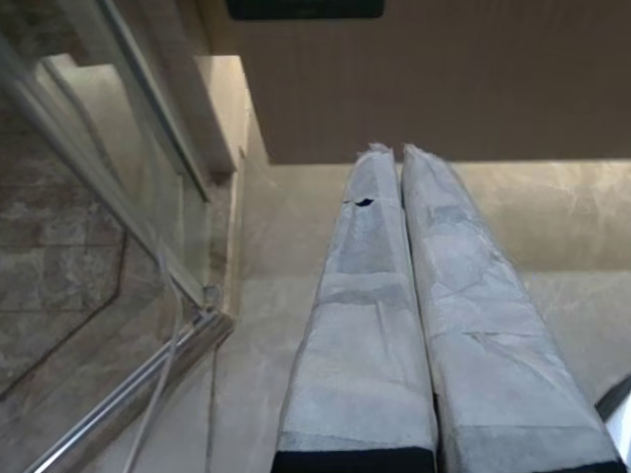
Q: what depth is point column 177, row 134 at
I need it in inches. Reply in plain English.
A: The camera is separated from point column 177, row 134 by 24.9 in.
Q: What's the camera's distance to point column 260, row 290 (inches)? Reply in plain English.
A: From the viewpoint of this photo, point column 260, row 290 is 30.4 in away.
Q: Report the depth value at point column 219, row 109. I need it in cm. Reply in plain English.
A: Point column 219, row 109 appears at a camera distance of 67.7 cm.
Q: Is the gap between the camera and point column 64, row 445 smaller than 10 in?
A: Nope
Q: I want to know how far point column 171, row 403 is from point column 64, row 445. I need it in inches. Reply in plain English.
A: As the crow flies, point column 171, row 403 to point column 64, row 445 is 4.4 in.
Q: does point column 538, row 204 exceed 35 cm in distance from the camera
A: Yep
